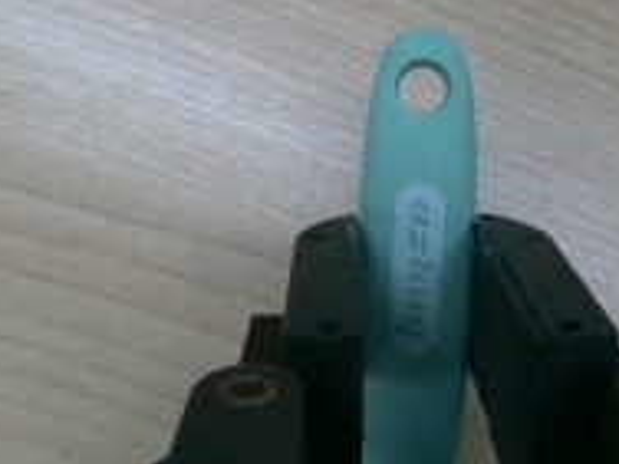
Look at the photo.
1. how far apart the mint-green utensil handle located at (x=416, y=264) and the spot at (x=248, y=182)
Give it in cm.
4.8
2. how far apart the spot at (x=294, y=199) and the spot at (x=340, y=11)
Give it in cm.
3.7
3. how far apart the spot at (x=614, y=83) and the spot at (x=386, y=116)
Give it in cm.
5.9
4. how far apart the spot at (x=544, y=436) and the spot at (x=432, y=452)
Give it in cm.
3.2
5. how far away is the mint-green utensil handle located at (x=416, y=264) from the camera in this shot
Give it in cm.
9.8
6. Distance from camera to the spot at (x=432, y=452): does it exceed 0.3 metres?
No
